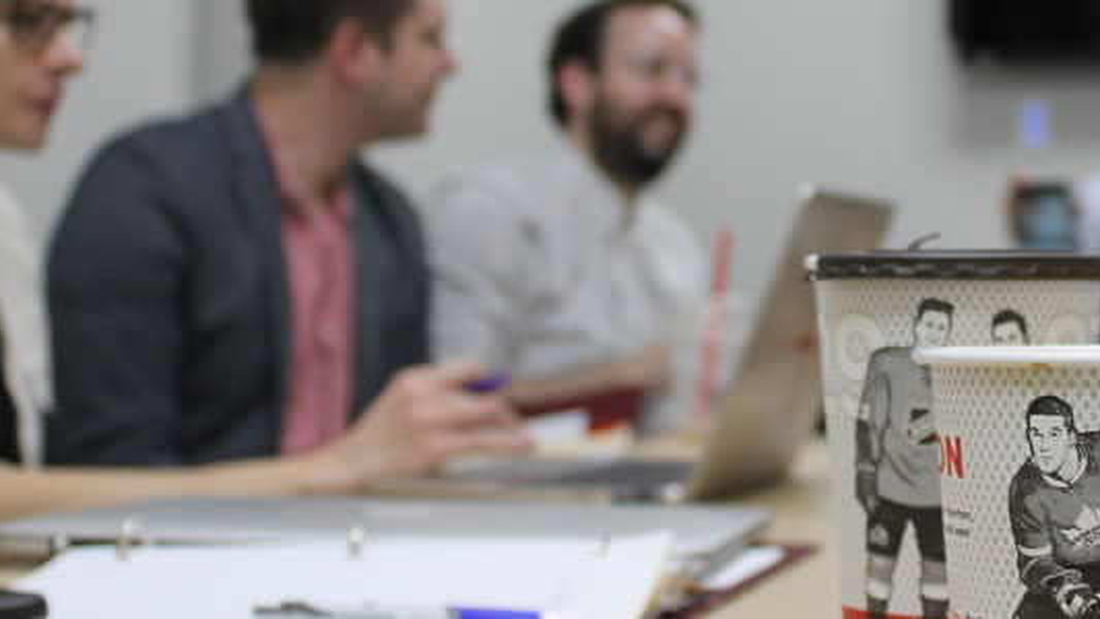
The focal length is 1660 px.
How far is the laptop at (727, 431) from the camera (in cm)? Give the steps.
Opposite edges: (446, 497), (878, 199)
Actual size ~ 31.9 cm
Size in the image = sqrt((878 - 446)**2 + (497 - 199)**2) = 525 px
Depth = focal length * actual size / size in the image = 1660 * 31.9 / 525 = 100.9 cm
